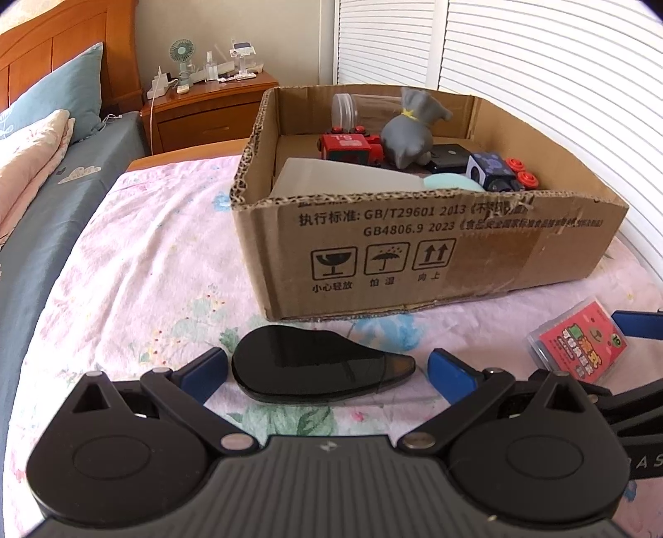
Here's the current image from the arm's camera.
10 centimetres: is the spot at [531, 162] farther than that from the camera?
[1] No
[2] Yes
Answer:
[2] Yes
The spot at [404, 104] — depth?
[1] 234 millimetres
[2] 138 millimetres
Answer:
[1] 234 millimetres
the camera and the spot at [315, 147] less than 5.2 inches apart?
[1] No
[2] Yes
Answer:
[1] No
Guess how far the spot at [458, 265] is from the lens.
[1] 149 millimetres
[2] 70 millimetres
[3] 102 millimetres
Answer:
[1] 149 millimetres
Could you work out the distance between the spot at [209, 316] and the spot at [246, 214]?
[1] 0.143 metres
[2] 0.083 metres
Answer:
[2] 0.083 metres
